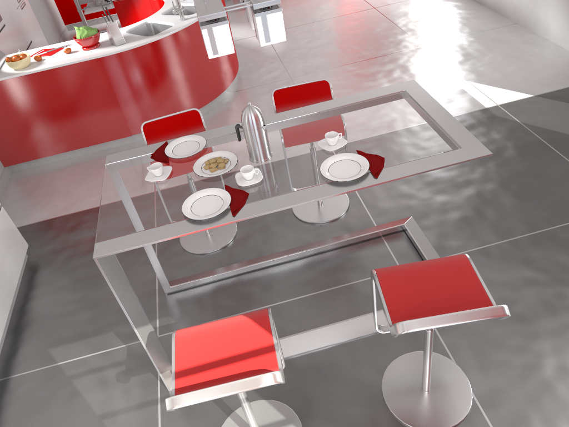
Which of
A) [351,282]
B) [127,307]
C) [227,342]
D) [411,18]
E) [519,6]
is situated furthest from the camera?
[411,18]

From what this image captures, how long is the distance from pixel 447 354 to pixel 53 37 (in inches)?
275

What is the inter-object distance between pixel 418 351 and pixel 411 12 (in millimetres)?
4991

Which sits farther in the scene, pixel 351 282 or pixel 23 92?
pixel 23 92

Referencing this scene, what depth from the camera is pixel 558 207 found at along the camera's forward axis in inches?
125

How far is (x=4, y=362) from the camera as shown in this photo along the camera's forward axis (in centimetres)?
291

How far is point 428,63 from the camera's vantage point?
505 cm

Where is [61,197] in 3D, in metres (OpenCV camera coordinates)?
(-1.89, -0.13, 4.19)

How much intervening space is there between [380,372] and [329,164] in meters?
1.10

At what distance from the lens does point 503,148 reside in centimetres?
375

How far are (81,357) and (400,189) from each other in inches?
93.2

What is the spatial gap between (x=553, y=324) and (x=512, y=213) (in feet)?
2.90

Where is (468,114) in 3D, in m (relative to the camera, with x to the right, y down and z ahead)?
(1.57, -0.85, 4.20)

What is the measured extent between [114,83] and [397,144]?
9.86ft

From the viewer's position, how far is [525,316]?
2608mm

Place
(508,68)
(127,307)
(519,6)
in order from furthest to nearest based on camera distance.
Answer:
1. (519,6)
2. (508,68)
3. (127,307)

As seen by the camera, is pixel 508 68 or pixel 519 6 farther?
pixel 519 6

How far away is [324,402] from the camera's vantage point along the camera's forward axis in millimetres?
2412

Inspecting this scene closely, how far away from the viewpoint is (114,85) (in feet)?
14.2

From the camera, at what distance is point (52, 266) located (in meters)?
3.51

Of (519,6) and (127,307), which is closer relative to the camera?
(127,307)

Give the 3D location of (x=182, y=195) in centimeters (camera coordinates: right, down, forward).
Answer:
(-45, -8, 219)

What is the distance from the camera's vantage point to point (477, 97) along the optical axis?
14.4ft
